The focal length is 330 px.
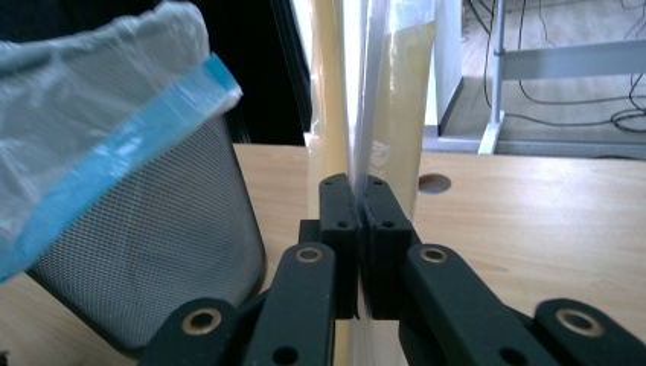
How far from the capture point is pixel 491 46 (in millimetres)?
2948

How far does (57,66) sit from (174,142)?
6.6cm

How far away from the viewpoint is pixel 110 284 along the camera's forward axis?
25.5 centimetres

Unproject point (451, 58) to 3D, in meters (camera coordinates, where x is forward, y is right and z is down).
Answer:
(1.934, 0.765, -0.735)

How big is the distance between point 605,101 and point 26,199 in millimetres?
2324

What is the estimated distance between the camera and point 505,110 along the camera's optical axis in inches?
74.48

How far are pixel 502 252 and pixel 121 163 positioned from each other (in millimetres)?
339

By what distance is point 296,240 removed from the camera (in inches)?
16.49

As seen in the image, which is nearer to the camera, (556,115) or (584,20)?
(556,115)

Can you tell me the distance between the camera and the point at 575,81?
199.9 centimetres

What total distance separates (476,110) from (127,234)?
209.9cm

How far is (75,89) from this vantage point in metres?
0.171

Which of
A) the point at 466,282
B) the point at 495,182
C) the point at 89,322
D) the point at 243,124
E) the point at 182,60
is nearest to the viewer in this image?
the point at 466,282

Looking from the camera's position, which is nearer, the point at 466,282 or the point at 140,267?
the point at 466,282

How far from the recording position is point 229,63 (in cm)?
151.0

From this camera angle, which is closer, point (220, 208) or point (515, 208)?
point (220, 208)

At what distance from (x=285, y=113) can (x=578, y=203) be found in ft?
4.417

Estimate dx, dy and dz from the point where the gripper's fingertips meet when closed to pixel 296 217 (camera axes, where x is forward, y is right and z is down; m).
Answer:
(0.347, -0.044, 0.038)

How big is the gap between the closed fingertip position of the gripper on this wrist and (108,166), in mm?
137

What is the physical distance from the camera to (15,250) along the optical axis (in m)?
0.164

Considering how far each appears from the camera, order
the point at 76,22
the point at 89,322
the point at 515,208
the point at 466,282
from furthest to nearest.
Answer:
the point at 76,22
the point at 515,208
the point at 89,322
the point at 466,282

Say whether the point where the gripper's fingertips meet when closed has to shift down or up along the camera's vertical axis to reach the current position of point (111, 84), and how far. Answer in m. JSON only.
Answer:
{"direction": "up", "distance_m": 0.063}

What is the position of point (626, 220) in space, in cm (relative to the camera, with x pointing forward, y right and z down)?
(33.3, 31.0, 3.7)

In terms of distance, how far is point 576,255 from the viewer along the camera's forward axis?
311 mm

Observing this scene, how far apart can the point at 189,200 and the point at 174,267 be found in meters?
0.060

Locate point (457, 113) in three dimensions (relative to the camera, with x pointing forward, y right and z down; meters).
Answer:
(1.997, 0.826, -0.425)

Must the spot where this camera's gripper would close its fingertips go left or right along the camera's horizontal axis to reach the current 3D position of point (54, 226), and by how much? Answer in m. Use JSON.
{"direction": "left", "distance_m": 0.140}
